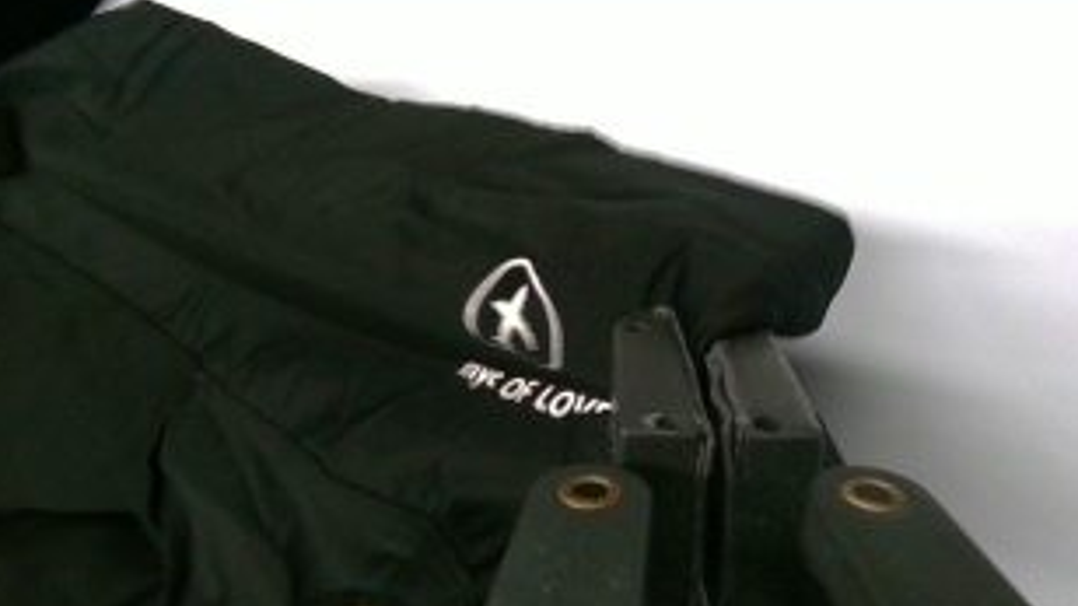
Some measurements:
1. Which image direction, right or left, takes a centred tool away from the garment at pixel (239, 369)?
right
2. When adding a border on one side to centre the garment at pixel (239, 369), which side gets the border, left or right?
left
